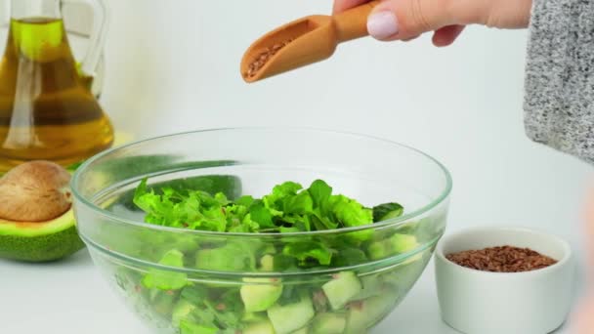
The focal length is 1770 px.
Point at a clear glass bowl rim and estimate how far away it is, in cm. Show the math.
Pixel: (246, 234)
Edges: (70, 185), (451, 187)
Size in the image = √((451 - 70)² + (187 - 185)²) = 381 px
Actual size ≈ 20.5 cm
Depth = focal length × actual size / size in the image = 1770 × 20.5 / 381 = 95.2 cm
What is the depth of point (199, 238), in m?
0.899
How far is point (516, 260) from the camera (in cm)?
100.6
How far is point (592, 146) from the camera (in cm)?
93.4
